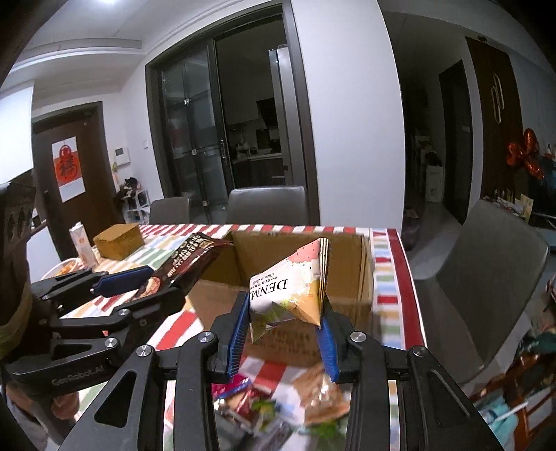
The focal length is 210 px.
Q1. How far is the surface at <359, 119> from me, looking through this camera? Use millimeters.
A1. The camera is 1107 mm from the surface at <359, 119>.

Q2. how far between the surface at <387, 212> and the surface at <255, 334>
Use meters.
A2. 1.437 m

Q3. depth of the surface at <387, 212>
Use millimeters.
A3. The surface at <387, 212> sits about 1322 mm away.

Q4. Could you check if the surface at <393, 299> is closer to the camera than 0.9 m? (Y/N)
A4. Y

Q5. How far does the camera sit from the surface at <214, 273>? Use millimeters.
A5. It's 332 mm away.

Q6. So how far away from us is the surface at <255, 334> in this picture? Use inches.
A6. Around 4.3 in.

